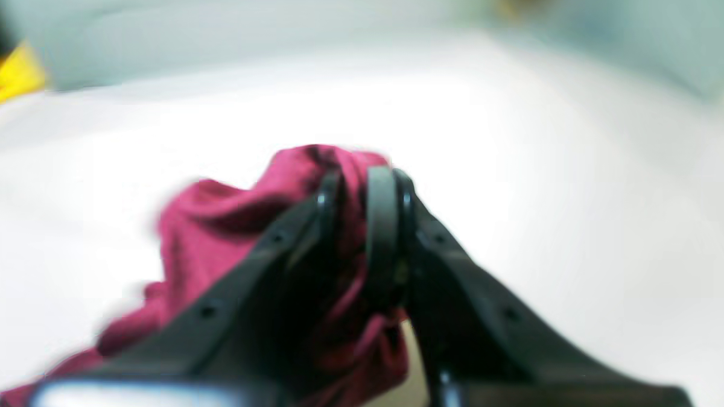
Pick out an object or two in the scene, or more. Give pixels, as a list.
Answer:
- maroon fabric [220,230]

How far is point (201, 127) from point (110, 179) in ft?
0.395

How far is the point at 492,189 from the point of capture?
0.351 m

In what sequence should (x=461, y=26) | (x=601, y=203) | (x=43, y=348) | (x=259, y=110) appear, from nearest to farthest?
(x=43, y=348) < (x=601, y=203) < (x=259, y=110) < (x=461, y=26)

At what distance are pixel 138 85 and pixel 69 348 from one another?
391 mm

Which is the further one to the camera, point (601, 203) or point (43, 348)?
point (601, 203)

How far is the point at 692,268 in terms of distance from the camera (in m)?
0.287

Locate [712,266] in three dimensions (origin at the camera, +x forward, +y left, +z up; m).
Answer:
(0.288, -0.314, -0.057)

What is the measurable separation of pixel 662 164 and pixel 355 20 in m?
0.464

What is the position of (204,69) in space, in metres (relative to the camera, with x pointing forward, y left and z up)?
(0.512, 0.246, 0.209)

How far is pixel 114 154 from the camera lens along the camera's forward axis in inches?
15.87

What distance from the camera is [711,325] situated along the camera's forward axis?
0.835ft

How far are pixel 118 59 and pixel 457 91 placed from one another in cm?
49.7

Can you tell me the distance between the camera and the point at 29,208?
14.03 inches

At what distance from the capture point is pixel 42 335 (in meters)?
0.268

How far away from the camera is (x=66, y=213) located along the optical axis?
350 mm

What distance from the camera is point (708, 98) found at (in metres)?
0.451

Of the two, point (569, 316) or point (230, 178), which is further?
point (230, 178)
